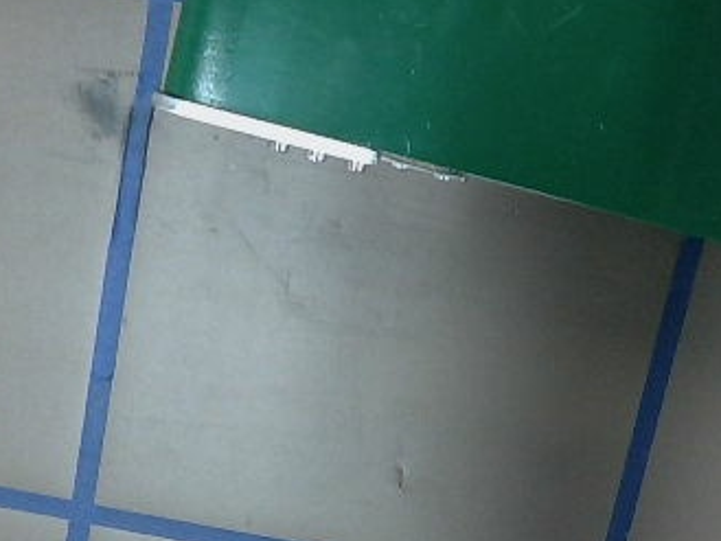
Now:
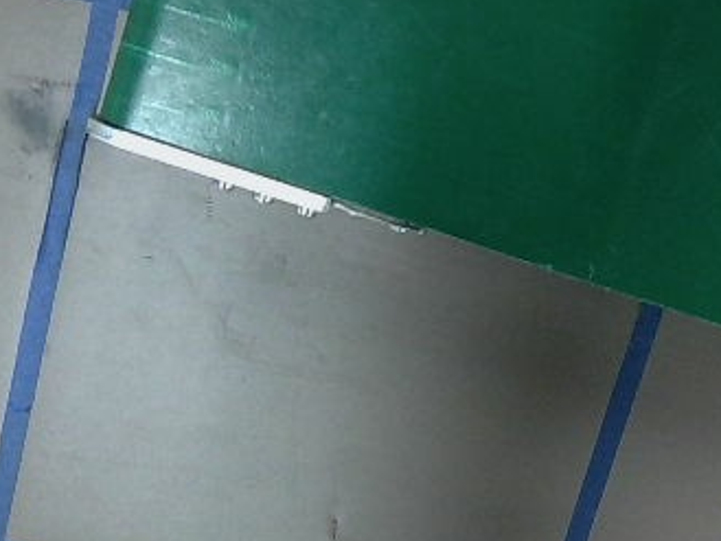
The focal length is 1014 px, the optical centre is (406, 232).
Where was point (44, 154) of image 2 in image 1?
[113, 139]
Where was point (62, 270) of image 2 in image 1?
[135, 246]
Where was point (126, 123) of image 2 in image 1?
[187, 93]
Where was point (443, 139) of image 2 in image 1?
[479, 89]
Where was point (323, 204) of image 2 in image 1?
[371, 157]
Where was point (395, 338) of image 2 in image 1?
[447, 293]
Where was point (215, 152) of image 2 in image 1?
[270, 113]
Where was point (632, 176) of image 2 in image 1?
[658, 112]
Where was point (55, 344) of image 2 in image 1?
[132, 317]
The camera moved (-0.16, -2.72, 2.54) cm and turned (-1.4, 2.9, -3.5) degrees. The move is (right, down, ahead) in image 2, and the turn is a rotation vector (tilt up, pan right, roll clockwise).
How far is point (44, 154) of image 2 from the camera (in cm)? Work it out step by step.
Same point in image 1: (113, 139)
Lens distortion: small
Without the rotation = (113, 139) rotated by (1.4, -2.9, 3.5) degrees = (63, 93)
Parallax in y = 93 - 154 = -61 px
Pixels from centre = 93 - 232 = -139 px
Depth = (focal length × move down - pixels from centre × move ahead) / parallax = (1014 × (-2.72) - (-139) × 2.54) / (-61) = (-2758.08 - (-353.06)) / (-61) = -2405.02 / (-61) = 39.4 cm
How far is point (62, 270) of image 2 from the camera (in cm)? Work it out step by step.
Same point in image 1: (135, 246)
Lens distortion: small
Without the rotation = (135, 246) rotated by (1.4, -2.9, 3.5) degrees = (80, 203)
Parallax in y = 203 - 270 = -67 px
Pixels from centre = 203 - 232 = -29 px
Depth = (focal length × move down - pixels from centre × move ahead) / parallax = (1014 × (-2.72) - (-29) × 2.54) / (-67) = (-2758.08 - (-73.66)) / (-67) = -2684.42 / (-67) = 40.1 cm
